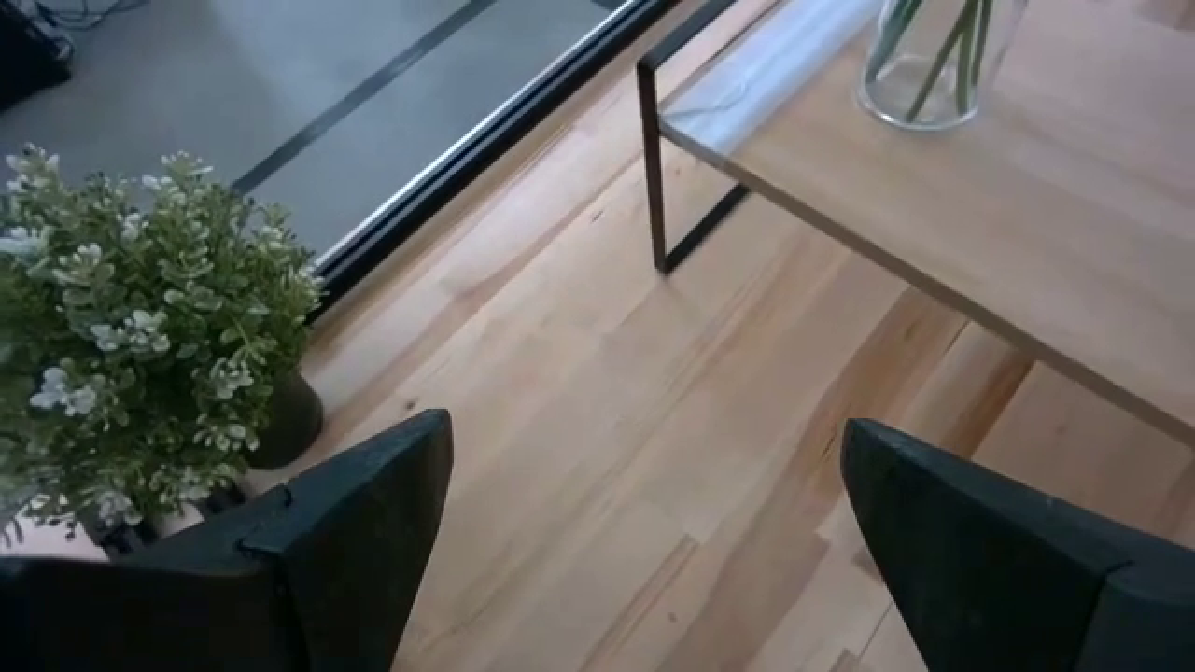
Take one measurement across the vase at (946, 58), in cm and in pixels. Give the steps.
Actual size ≈ 5.5 cm
Endpoints: (877, 37), (996, 74)
Apparent size = √((996 - 877)² + (74 - 37)²) = 125 px
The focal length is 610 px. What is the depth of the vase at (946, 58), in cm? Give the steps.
Distance = focal length × actual size / apparent size = 610 × 5.5 / 125 = 26.8 cm
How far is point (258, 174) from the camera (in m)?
1.780
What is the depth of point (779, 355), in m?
0.399
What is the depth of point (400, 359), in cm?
43.3
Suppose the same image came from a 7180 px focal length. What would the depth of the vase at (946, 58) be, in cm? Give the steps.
Distance = focal length × actual size / apparent size = 7180 × 5.5 / 125 = 315.9 cm
